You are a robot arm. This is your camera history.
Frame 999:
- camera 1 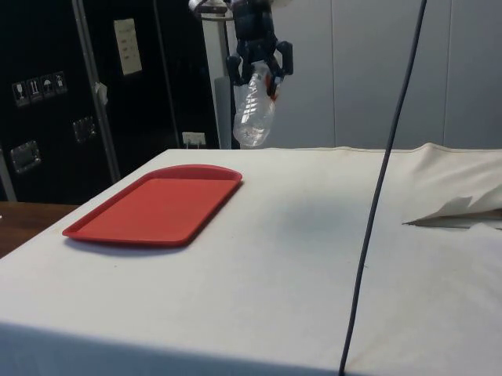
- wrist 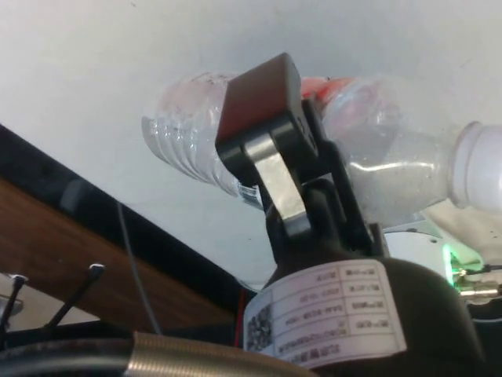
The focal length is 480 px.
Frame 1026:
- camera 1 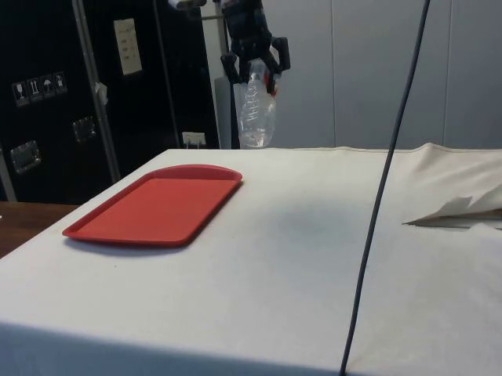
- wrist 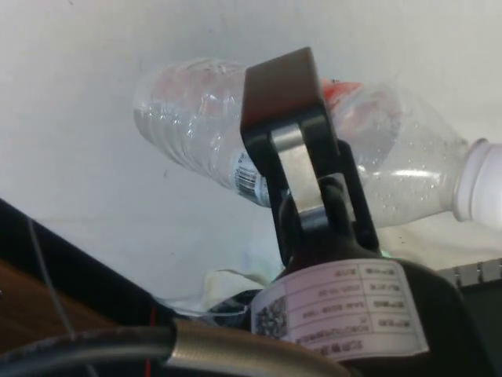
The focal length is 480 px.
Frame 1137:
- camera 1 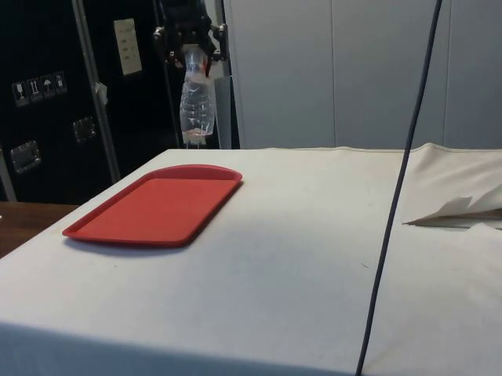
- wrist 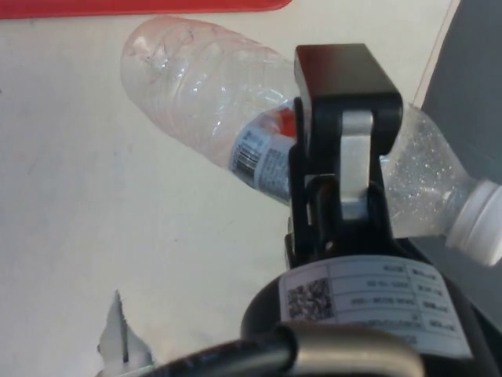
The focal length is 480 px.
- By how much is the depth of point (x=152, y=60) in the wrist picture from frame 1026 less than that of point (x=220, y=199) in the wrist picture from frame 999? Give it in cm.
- 24.2 centimeters
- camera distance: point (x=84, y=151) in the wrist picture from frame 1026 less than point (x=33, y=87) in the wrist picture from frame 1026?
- no
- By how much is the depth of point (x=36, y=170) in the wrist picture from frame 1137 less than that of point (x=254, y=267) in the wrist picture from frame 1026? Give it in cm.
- 31.9 centimeters
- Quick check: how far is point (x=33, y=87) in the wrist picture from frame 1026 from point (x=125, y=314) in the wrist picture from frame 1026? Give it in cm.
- ~75.9 centimeters
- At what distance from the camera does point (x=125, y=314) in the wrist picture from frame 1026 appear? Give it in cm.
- ~113.7 centimeters
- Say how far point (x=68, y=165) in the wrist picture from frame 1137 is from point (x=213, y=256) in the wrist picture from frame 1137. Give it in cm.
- ~25.0 centimeters
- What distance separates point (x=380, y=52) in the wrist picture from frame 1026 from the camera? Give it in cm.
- ~46.9 centimeters
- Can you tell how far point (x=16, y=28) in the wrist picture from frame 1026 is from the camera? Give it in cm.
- ~43.6 centimeters
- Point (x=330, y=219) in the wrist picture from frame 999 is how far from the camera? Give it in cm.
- ~19.4 centimeters
